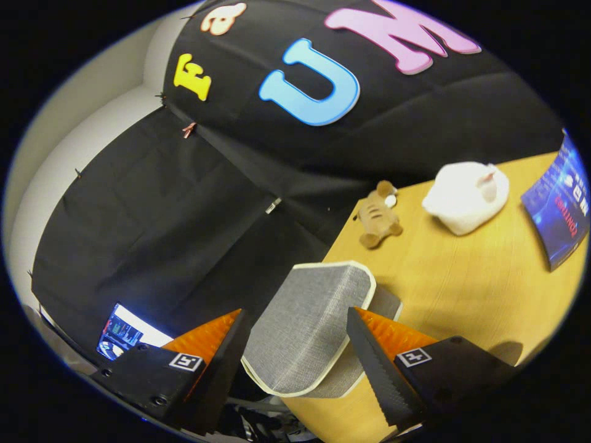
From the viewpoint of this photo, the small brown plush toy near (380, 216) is 52.7 cm away.
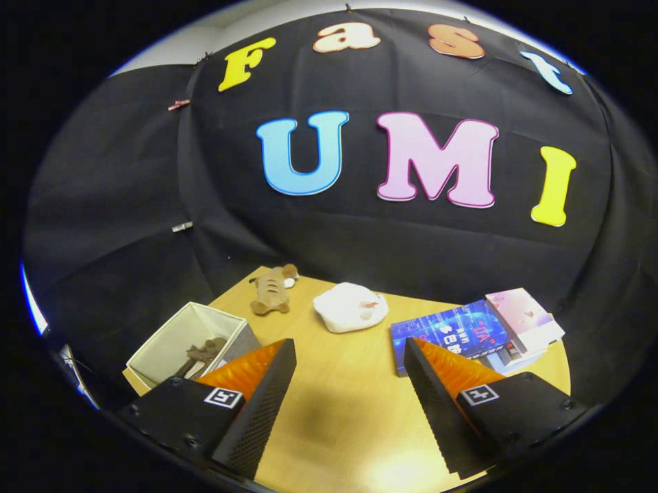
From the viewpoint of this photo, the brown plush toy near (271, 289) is 68.8 cm away.
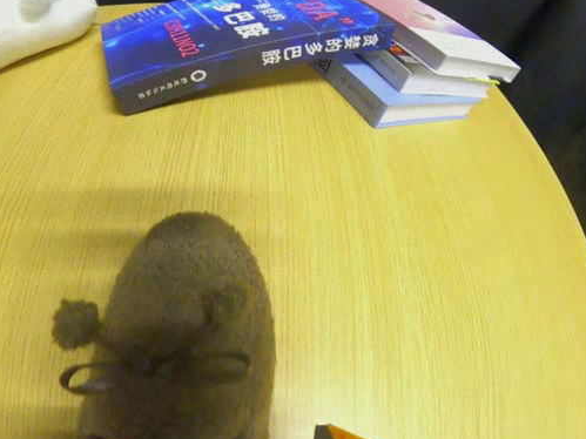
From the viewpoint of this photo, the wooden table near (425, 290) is 25.1 cm away.
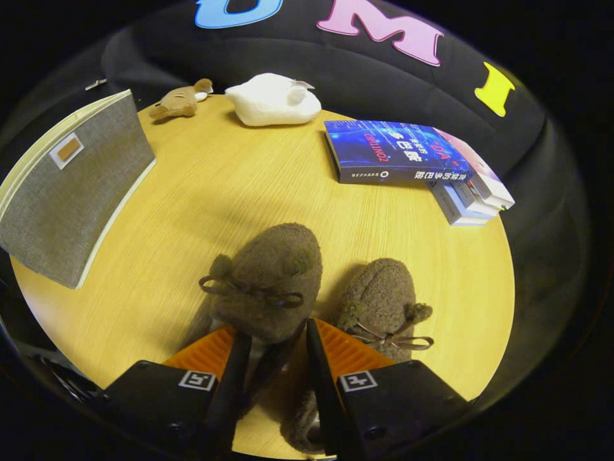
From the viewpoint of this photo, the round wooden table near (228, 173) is 29.2 cm away.
